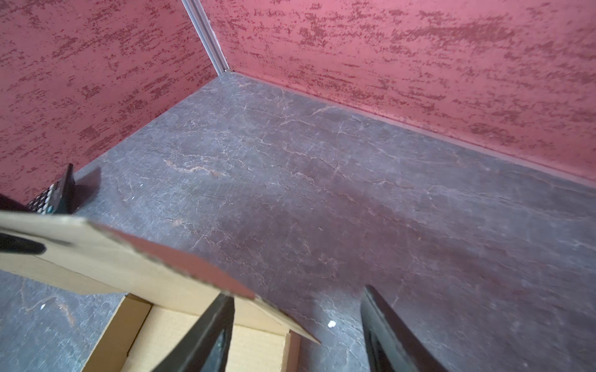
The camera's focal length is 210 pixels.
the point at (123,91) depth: 58 centimeters
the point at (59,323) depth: 28 centimeters
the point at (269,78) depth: 59 centimeters
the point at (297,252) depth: 26 centimeters
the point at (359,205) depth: 28 centimeters
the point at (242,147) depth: 42 centimeters
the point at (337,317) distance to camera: 21 centimeters
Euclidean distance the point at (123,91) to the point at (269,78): 41 centimeters
